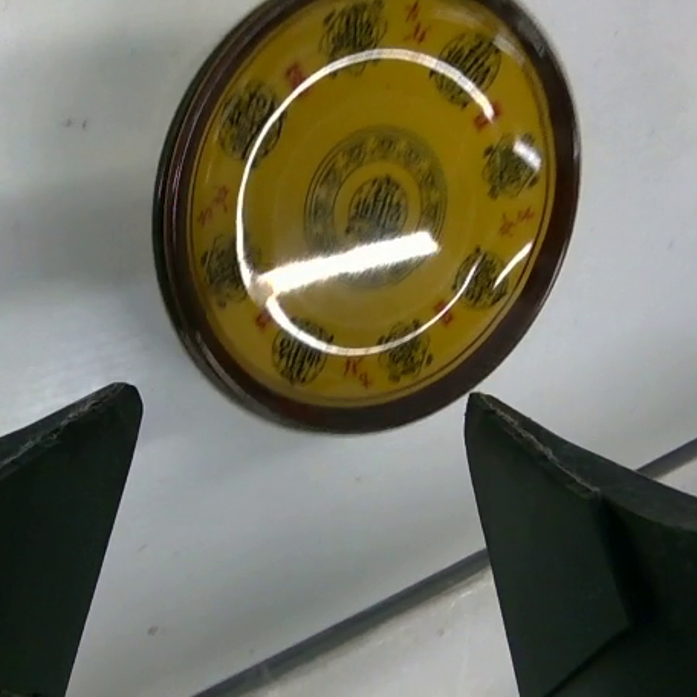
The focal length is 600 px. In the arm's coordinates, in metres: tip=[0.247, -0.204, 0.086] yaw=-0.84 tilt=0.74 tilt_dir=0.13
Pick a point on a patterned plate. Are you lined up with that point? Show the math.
Patterned plate: pixel (372, 165)
Where the gripper would land if lowered straight down: (237, 350)
Gap right in the image ≈ 0.047 m
Gap up in the image ≈ 0.056 m
Image right, in the arm's axes = (cos(yaw), sin(yaw)) = (cos(-0.84), sin(-0.84)) = (0.667, -0.745)
Image up, in the arm's axes = (-sin(yaw), cos(yaw)) = (0.745, 0.667)
Move = gap right * image right + gap up * image up = 0.047 * (0.667, -0.745) + 0.056 * (0.745, 0.667) = (0.073, 0.002) m
Goal = tip + move = (0.247, -0.204) + (0.073, 0.002) = (0.320, -0.202) m
Distance to move = sqrt(0.073^2 + 0.002^2) = 0.073 m
Lined up (within 0.02 m)? 0.073 >= 0.02, so no
